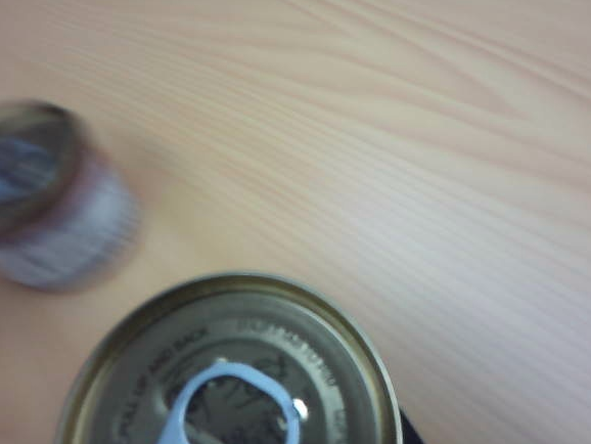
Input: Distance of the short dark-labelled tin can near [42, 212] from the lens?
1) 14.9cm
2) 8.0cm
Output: 1)
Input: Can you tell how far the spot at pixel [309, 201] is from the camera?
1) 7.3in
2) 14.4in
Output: 1)
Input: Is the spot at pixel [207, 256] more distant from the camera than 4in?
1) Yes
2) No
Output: 1)
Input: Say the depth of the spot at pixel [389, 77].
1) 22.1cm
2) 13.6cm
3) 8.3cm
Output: 1)
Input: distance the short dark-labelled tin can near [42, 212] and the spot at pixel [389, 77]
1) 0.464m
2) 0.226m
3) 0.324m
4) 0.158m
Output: 4)
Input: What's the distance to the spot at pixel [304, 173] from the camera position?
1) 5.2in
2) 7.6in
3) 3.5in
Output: 2)
